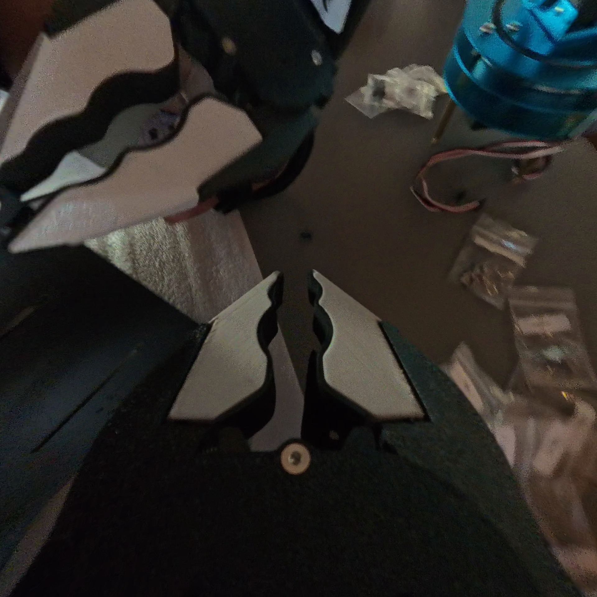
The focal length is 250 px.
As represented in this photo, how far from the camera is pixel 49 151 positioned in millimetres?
89

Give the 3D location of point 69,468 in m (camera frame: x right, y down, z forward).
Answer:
(-0.141, 0.105, 0.154)

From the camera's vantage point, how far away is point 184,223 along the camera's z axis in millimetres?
218

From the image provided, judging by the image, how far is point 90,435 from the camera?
0.15 m

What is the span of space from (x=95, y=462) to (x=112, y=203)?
82mm

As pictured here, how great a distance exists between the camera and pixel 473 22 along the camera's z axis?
6.08 inches

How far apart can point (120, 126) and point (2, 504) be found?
20.7cm

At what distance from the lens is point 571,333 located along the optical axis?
16.3 cm

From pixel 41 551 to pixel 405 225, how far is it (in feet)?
0.75

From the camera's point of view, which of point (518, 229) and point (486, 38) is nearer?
point (486, 38)

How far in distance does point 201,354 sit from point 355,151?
226mm

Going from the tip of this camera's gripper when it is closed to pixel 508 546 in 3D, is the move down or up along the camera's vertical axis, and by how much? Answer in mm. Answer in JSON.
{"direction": "down", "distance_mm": 55}

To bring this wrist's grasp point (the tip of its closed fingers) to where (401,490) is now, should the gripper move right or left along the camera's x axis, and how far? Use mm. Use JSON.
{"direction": "right", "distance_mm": 20}

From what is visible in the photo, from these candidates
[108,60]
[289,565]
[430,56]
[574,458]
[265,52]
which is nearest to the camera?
[289,565]

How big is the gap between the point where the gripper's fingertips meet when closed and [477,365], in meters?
0.13

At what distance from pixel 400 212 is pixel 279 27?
0.455 feet

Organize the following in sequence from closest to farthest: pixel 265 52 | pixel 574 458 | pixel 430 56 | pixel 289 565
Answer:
pixel 289 565 → pixel 265 52 → pixel 574 458 → pixel 430 56

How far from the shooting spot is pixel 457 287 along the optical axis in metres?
0.18

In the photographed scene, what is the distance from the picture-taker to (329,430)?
0.16 metres

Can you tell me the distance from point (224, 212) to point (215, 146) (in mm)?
45

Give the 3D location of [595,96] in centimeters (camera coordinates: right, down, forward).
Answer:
(16.0, -10.9, 13.5)

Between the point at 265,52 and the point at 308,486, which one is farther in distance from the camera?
the point at 265,52

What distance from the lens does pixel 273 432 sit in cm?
16.2

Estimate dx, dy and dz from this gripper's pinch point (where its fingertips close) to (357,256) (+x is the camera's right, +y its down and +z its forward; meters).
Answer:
(0.047, -0.018, 0.044)

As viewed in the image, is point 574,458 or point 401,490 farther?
point 574,458

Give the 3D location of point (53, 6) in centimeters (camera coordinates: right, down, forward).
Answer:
(-8.1, -9.7, 8.3)

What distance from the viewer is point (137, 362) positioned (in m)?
0.15
